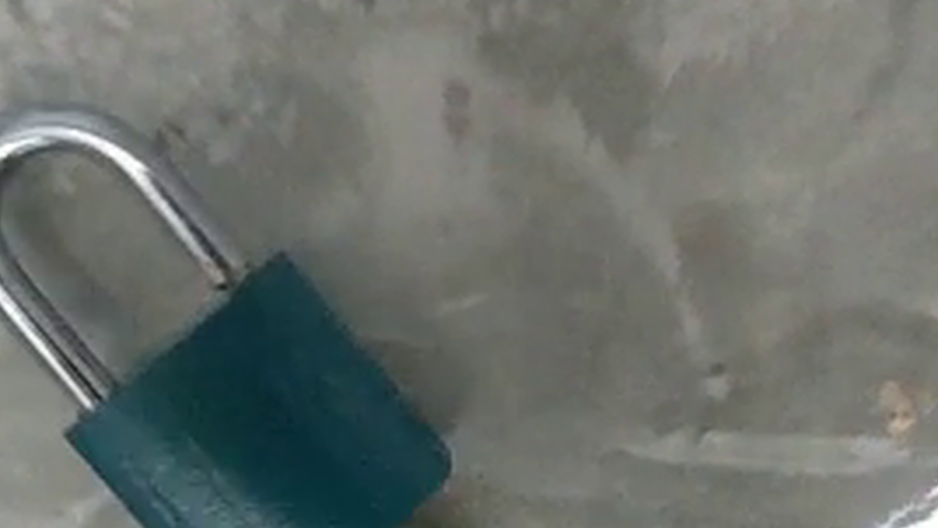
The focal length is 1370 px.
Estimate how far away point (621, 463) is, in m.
0.124
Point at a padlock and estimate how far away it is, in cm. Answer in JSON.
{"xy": [260, 442], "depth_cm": 11.8}
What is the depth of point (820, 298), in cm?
12.1
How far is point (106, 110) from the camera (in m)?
0.122
